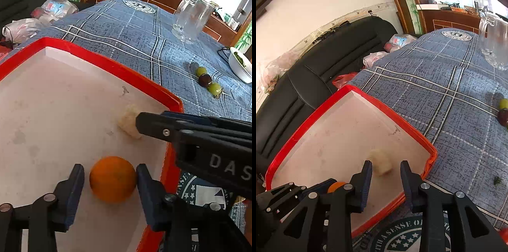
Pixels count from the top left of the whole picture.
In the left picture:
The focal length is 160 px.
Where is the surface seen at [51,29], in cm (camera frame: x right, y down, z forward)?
(-11.9, -16.3, 20.0)

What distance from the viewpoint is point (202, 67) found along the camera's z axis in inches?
10.97

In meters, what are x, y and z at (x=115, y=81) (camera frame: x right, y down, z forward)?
(-0.012, -0.054, 0.184)

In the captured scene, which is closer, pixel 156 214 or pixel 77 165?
pixel 156 214

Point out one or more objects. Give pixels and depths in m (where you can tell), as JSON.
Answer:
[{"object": "white bowl", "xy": [243, 67]}, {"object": "orange", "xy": [112, 179], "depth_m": 0.098}]

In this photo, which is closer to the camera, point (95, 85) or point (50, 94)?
point (50, 94)

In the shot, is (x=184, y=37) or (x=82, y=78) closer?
(x=82, y=78)

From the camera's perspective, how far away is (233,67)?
0.390 meters

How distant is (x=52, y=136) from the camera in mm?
128

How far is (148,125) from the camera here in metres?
0.119

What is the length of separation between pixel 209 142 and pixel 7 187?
13.9cm

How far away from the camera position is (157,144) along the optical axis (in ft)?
0.533

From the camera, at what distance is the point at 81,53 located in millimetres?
169

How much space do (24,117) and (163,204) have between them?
0.449 ft

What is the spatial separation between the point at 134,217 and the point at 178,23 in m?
0.448

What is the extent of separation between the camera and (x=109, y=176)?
99 mm

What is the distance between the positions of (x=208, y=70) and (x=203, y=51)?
14.5 cm

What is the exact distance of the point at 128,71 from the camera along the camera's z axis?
0.564 feet
